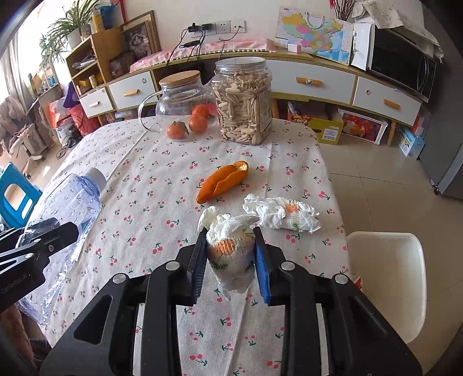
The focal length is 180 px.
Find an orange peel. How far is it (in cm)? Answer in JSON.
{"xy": [230, 175], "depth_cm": 24.3}
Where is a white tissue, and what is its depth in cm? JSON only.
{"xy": [277, 212], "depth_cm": 19.8}
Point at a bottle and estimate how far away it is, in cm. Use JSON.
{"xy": [82, 193], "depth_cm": 14.0}
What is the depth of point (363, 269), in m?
0.329
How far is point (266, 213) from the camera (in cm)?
19.8
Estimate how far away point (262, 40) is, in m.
0.628
